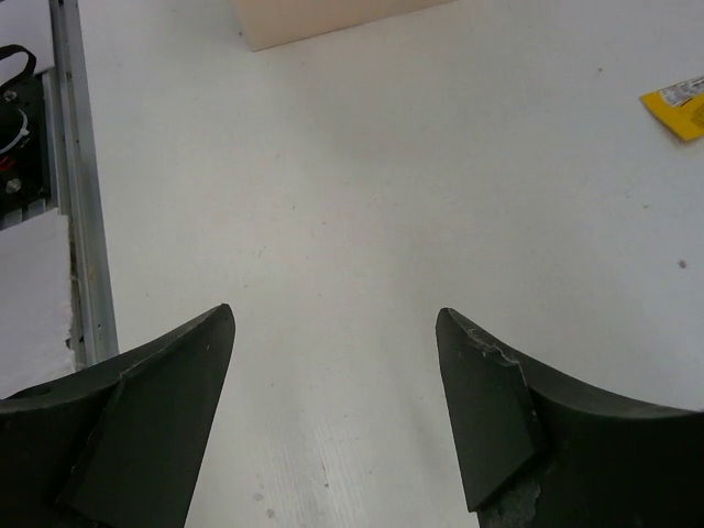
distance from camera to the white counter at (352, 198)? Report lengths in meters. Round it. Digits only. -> 0.42
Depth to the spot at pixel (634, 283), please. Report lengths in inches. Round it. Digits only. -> 13
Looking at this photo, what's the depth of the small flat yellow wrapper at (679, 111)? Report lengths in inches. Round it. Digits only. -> 15
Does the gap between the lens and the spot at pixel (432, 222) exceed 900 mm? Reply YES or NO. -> NO
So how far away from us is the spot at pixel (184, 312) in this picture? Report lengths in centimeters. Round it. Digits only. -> 40
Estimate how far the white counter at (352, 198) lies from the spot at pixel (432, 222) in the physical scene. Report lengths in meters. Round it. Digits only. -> 0.08
